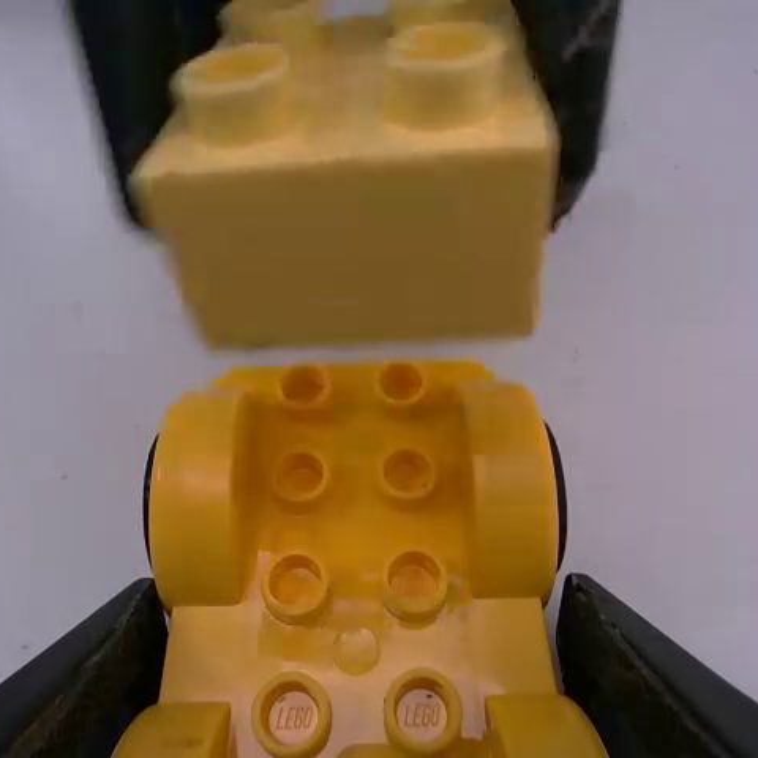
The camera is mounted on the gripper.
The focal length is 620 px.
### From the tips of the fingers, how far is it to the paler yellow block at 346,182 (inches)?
About 2.7 inches.

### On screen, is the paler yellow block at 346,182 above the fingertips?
Yes.

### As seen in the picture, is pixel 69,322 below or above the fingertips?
Above.

